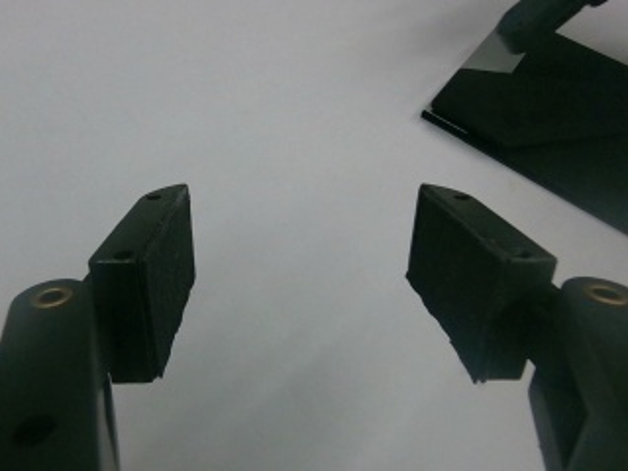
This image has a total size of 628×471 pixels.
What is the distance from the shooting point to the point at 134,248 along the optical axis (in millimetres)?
76

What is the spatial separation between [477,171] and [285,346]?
151 millimetres

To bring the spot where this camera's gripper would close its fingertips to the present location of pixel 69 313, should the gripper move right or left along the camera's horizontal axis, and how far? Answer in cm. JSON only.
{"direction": "left", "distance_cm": 3.5}

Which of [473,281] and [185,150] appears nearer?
[473,281]

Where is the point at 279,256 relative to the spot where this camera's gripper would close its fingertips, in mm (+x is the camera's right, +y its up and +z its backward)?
(-11, -14, -80)

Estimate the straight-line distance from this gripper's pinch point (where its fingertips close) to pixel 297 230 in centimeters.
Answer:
9.0

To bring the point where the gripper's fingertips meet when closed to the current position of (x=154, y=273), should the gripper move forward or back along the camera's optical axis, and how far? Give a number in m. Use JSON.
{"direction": "back", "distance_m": 0.030}

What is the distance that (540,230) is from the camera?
22.9cm

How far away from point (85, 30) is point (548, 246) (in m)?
0.29

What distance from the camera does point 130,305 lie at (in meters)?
0.07

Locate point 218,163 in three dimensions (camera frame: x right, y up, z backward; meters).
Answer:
(-0.048, 0.036, -0.210)

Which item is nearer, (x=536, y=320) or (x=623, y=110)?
(x=536, y=320)

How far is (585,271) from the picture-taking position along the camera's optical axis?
0.720ft

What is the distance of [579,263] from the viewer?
0.728 feet

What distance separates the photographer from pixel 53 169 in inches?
7.39

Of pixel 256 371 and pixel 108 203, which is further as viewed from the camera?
pixel 108 203

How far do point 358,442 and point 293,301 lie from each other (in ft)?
0.19

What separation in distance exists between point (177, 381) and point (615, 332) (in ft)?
0.43

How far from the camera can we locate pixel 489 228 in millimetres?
89

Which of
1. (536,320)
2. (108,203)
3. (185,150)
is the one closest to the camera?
(536,320)

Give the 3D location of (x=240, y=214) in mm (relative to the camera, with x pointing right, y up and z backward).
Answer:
(-34, 10, -196)

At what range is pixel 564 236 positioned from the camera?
230 millimetres

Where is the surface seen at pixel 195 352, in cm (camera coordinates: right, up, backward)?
(-4.5, -4.4, -15.7)

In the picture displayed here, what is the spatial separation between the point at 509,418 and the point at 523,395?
13 mm

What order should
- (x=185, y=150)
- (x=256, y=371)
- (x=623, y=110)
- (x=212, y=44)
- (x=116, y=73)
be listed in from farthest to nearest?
(x=623, y=110)
(x=212, y=44)
(x=116, y=73)
(x=185, y=150)
(x=256, y=371)

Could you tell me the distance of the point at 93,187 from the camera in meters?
0.19

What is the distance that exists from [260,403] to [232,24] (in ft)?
0.79
